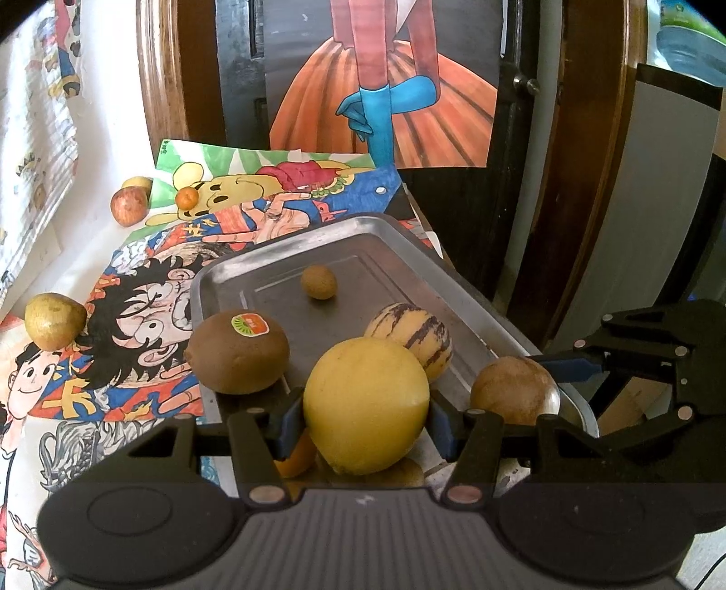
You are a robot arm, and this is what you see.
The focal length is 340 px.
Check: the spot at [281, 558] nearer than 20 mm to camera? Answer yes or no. No
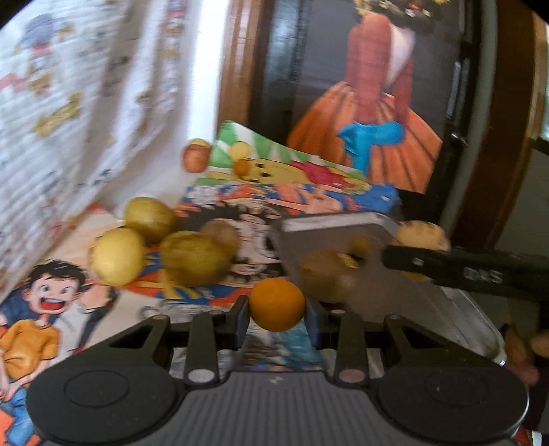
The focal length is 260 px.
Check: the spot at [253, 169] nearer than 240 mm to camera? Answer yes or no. No
